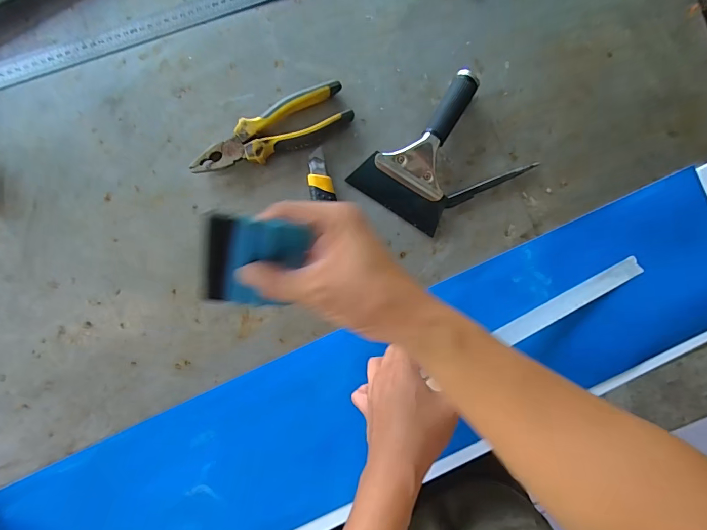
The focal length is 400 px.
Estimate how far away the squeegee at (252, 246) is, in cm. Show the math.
Edges: (205, 242), (314, 242)
Real span across the view ≈ 8.0 cm
Apparent span = 314 - 205 = 109 px
Distance from the camera = focal length * real span / apparent span = 400 * 8.0 / 109 = 29.4 cm
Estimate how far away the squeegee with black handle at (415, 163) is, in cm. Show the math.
Edges: (475, 75), (387, 209)
Real span across the view ≈ 18.8 cm
Apparent span = sqrt((475 - 387)^2 + (209 - 75)^2) = 160 px
Distance from the camera = focal length * real span / apparent span = 400 * 18.8 / 160 = 47.0 cm
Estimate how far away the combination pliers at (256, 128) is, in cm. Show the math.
Edges: (196, 159), (338, 91)
Real span across the view ≈ 18.2 cm
Apparent span = sqrt((338 - 196)^2 + (159 - 91)^2) = 157 px
Distance from the camera = focal length * real span / apparent span = 400 * 18.2 / 157 = 46.4 cm
